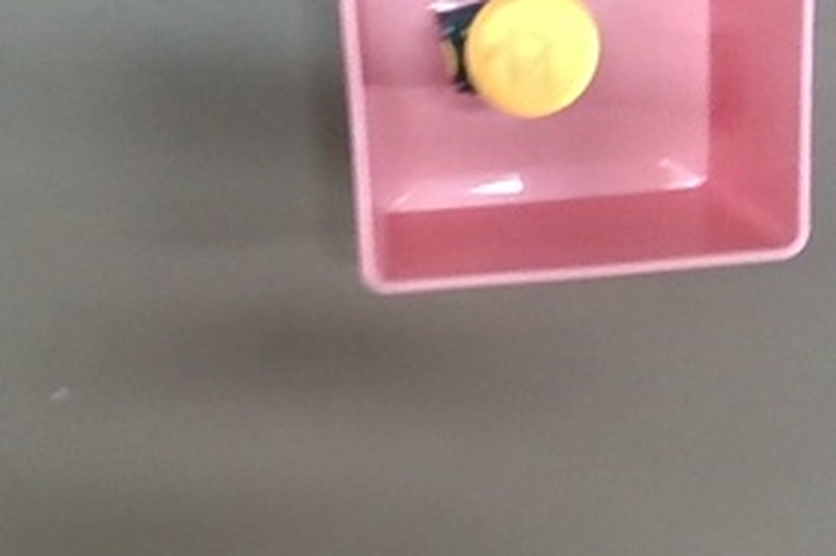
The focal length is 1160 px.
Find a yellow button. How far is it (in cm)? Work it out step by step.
Position in the image: (534, 31)
Opposite edges: (465, 50), (599, 50)
Size in pixels = 599 − 465 = 134 px
Actual size ≈ 4.0 cm
Distance from the camera = focal length × actual size / size in pixels = 1160 × 4.0 / 134 = 34.6 cm
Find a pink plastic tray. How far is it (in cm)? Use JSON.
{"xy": [673, 165], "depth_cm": 43.3}
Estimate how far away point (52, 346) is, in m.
0.435
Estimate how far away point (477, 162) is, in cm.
42.7
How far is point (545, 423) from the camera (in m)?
0.456
